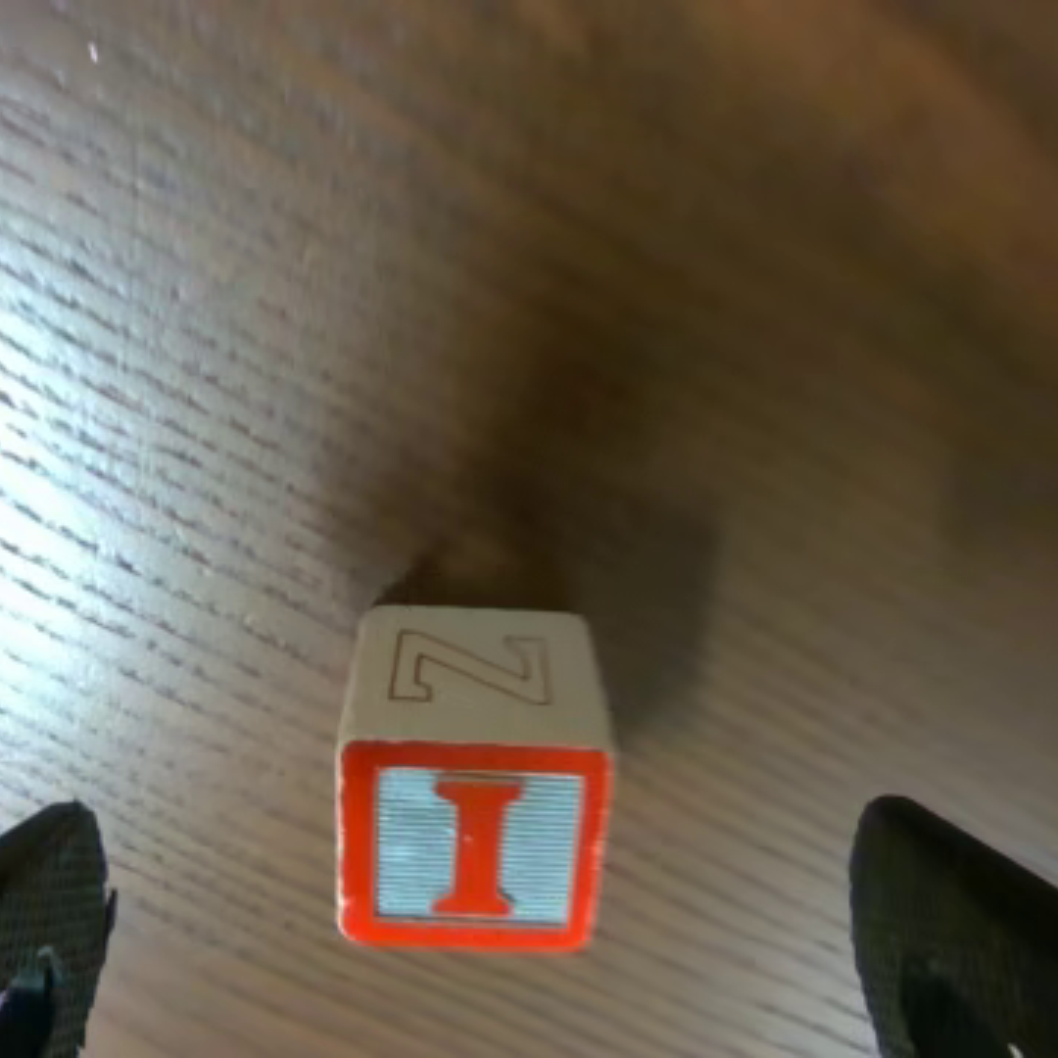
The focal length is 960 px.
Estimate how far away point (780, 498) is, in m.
0.12
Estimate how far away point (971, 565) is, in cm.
12.7
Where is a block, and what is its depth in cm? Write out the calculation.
Position in the image: (477, 709)
Endpoints: (468, 946), (482, 608)
Apparent span = √((482 - 468)² + (946 - 608)²) = 338 px
Physical span ≈ 4.1 cm
Depth = focal length · physical span / apparent span = 960 · 4.1 / 338 = 11.6 cm
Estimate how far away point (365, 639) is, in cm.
12.1
